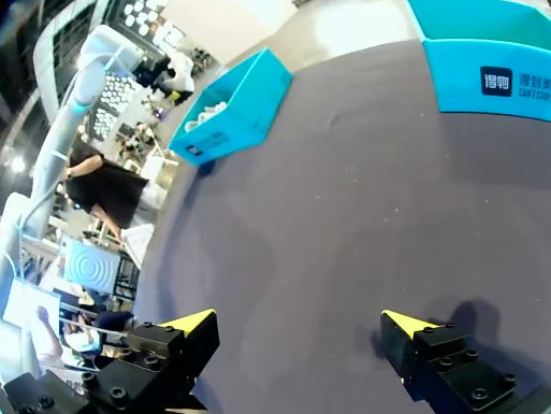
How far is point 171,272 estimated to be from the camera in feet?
2.03

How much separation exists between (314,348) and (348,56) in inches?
28.08

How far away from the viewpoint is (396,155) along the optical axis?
312 mm

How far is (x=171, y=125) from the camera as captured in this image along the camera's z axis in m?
5.06

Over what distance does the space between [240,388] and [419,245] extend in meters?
0.38

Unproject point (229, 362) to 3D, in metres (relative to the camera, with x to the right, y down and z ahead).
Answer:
(-0.095, 0.287, 0.345)

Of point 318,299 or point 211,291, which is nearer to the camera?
point 318,299

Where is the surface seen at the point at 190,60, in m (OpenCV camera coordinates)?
(-0.340, -0.571, 0.700)

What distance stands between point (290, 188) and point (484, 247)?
0.34 m

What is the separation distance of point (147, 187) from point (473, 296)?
166.1cm

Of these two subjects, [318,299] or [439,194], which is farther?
[318,299]

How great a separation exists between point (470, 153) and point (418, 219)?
0.14m

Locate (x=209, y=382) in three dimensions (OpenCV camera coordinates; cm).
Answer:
(-15.0, 35.6, 35.3)

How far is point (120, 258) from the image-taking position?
8.774 ft

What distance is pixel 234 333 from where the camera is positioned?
1.202 feet

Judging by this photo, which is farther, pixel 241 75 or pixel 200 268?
pixel 241 75

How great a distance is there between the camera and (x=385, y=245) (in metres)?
0.27

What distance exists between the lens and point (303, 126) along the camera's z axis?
0.49 m

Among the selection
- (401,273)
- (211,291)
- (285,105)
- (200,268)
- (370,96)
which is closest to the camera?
(401,273)

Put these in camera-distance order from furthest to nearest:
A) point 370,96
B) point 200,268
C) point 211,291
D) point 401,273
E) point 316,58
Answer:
point 316,58, point 200,268, point 211,291, point 370,96, point 401,273

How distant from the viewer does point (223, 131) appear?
1.850 feet

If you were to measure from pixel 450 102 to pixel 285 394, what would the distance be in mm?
532

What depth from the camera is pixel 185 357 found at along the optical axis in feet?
0.23
